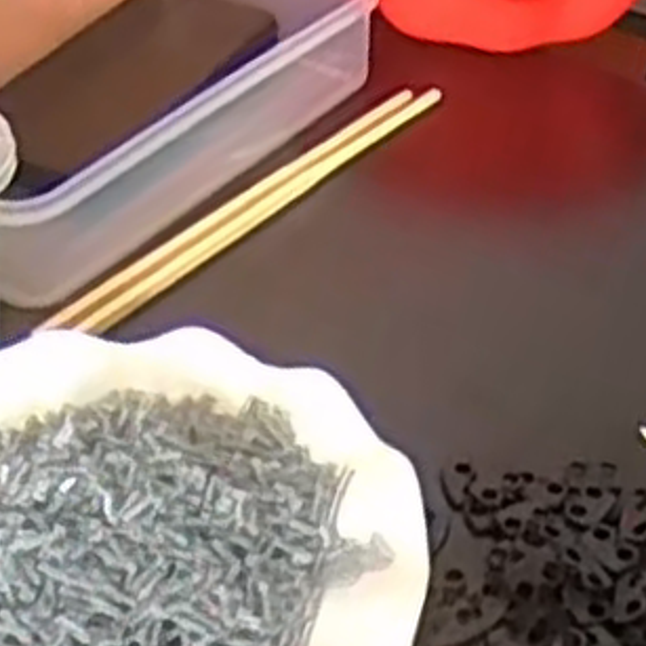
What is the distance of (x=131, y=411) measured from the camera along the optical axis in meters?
0.439

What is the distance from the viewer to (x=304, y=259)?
570mm

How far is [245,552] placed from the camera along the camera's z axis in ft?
1.360

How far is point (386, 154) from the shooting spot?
0.629 meters

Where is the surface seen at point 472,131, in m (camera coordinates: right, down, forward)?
(0.070, -0.090, 0.651)

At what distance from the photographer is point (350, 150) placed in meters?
0.626

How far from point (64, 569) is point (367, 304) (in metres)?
0.197

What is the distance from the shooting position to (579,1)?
64.2 centimetres

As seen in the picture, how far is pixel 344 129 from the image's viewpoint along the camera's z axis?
2.092ft

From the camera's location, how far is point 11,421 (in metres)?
0.464

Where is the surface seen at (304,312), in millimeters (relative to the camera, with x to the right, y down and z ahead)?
(-7, -5, 564)

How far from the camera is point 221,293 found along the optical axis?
567mm

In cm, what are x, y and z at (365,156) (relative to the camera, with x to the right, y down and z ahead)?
(1.9, -7.5, 62.5)
